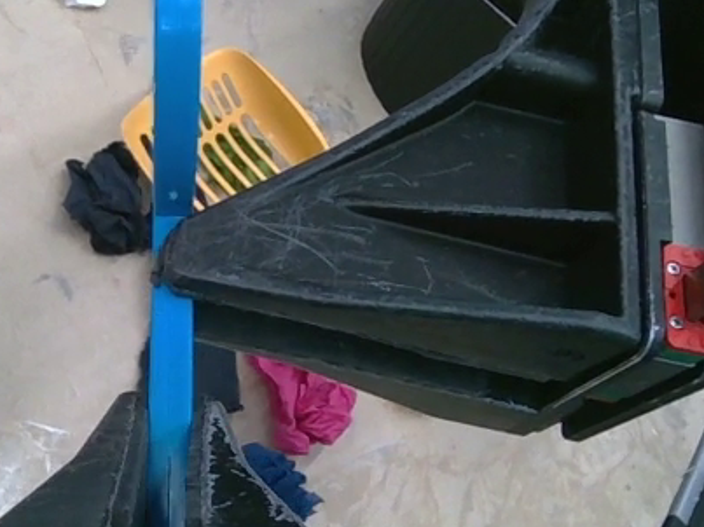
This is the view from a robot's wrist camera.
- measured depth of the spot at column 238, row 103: 45.0cm
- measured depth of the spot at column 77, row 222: 37.9cm
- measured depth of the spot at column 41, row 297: 34.5cm
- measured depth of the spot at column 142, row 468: 10.9cm
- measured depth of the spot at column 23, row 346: 32.8cm
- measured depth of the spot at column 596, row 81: 16.1cm
